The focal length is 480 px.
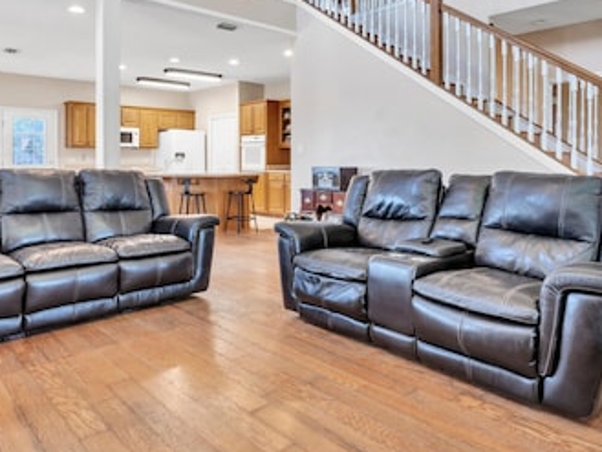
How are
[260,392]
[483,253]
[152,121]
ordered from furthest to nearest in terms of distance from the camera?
[152,121], [483,253], [260,392]

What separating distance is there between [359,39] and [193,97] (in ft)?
19.6

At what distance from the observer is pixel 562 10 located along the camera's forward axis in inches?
191

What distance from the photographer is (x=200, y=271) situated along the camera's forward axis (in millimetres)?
3853

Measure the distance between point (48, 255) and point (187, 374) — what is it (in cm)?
132

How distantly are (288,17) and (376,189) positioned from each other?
3308mm

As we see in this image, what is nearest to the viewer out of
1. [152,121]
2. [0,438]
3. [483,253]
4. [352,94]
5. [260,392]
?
[0,438]

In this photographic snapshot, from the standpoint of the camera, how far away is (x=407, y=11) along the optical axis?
5090mm

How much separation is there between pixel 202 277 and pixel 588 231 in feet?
8.61

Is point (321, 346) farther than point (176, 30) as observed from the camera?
No

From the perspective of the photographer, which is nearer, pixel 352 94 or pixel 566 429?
pixel 566 429

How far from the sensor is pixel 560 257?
2.64 meters

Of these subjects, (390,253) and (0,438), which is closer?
(0,438)

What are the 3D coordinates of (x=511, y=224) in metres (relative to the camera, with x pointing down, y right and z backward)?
(-0.03, 1.22, -2.90)

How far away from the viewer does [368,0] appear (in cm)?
561

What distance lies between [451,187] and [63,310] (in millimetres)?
2678

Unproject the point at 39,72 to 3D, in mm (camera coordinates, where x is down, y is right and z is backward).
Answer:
(-2670, -4542, -7895)

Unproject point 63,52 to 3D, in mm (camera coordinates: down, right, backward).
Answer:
(-2485, -3403, -6481)

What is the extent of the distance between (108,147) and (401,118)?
2924mm

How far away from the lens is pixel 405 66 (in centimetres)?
481

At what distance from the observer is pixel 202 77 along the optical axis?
8613 mm

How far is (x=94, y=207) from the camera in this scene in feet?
12.4

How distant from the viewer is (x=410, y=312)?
106 inches
